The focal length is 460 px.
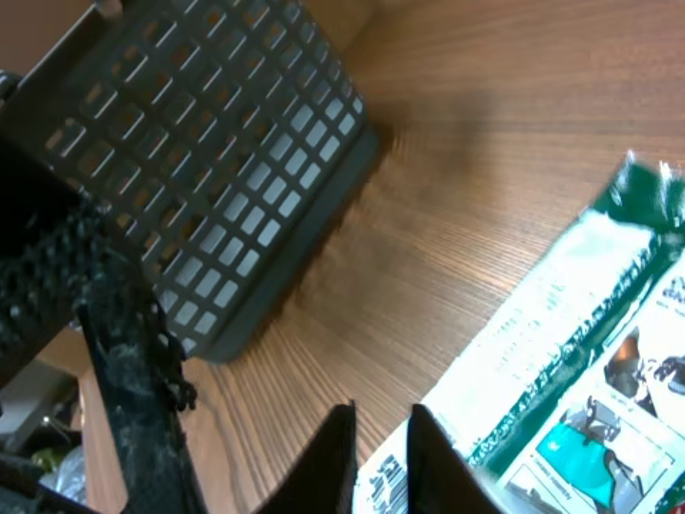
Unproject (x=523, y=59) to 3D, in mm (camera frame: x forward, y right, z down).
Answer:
(440, 178, -195)

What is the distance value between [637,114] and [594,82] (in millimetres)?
63

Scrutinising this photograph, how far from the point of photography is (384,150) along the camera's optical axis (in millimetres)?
514

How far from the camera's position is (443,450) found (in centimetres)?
7.1

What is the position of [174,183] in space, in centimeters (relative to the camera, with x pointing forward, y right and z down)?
(40.7, -14.2, -6.3)

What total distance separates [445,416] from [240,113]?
0.311m

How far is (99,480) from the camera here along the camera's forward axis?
0.527 m

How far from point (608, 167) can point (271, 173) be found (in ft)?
0.962

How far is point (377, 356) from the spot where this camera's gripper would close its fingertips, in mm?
260

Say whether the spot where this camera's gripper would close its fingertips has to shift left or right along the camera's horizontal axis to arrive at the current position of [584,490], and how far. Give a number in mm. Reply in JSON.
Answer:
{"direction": "right", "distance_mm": 101}

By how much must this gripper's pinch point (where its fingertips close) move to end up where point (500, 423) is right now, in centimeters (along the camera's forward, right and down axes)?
(15.1, 7.8, 5.6)

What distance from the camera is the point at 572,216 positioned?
301 mm

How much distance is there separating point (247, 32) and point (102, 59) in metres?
0.121

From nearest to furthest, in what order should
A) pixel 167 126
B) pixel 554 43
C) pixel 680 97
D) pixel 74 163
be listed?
pixel 680 97
pixel 74 163
pixel 167 126
pixel 554 43

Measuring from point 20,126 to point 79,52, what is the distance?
0.066 metres

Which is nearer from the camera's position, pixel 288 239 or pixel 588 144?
pixel 588 144

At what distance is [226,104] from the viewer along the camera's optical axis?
1.359ft

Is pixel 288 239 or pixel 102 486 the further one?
pixel 102 486

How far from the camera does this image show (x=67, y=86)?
0.346 meters

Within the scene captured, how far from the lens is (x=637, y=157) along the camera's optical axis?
0.960ft

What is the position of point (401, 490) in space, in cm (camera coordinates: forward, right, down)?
(25.9, 3.4, 13.2)

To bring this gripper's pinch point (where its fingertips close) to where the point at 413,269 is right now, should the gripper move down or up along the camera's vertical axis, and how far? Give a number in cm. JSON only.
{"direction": "up", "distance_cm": 2.5}

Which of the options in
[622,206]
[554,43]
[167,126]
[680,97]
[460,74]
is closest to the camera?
[622,206]

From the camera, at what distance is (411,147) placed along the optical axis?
482 mm

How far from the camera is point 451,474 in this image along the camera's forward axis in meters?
0.063

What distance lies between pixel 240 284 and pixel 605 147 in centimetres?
33.8
